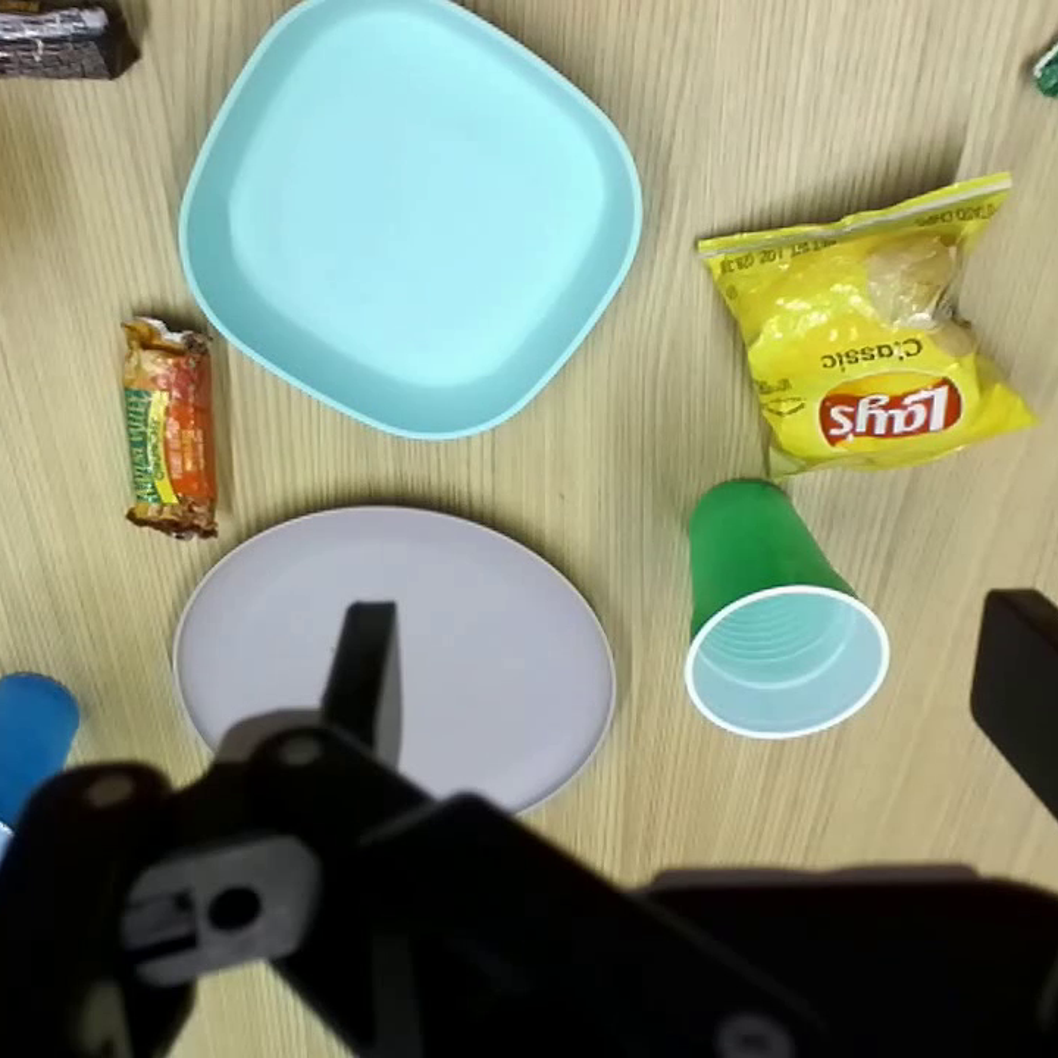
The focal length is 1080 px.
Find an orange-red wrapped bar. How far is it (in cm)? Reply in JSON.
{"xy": [172, 431], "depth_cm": 54.0}
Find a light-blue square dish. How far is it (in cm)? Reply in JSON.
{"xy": [419, 221], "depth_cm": 50.2}
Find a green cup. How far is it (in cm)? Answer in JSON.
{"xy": [750, 545], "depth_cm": 52.4}
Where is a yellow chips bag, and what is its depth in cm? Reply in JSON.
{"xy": [867, 338], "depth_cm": 47.8}
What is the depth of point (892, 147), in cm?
47.5
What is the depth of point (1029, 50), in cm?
45.1
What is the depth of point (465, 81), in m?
0.468
